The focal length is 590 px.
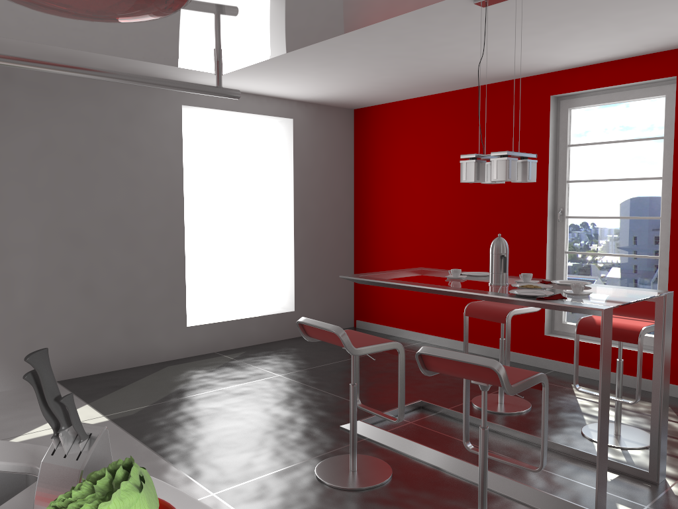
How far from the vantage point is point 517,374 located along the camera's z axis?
7.99 feet

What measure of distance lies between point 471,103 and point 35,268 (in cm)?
417

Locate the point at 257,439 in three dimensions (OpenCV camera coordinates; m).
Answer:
(-0.51, 1.15, 3.65)

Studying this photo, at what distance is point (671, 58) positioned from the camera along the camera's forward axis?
4.36 metres

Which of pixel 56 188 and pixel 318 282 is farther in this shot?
pixel 318 282

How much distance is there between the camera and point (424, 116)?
20.2 feet

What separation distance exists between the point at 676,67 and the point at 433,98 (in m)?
2.30

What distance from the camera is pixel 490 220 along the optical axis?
561cm

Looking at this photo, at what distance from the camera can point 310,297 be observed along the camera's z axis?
262 inches

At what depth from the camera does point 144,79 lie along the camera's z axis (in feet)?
2.34

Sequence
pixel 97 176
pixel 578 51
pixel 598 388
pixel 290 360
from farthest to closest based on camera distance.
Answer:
pixel 290 360 → pixel 97 176 → pixel 598 388 → pixel 578 51

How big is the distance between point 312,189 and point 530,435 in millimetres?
3818

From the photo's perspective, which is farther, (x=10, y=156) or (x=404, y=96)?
(x=404, y=96)

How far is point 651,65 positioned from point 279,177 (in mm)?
3769

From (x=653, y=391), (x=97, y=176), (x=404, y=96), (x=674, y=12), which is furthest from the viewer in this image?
(x=404, y=96)

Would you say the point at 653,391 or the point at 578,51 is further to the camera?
the point at 578,51

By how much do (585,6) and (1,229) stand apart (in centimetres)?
440

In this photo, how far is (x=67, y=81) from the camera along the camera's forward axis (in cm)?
482

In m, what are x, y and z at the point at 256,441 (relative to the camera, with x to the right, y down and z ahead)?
(-0.51, 1.15, 3.63)

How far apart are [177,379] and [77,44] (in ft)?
15.0

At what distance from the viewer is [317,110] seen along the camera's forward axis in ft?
21.6

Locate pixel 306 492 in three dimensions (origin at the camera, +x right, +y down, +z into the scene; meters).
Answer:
(-0.17, 1.20, 2.97)

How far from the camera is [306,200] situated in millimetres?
6549
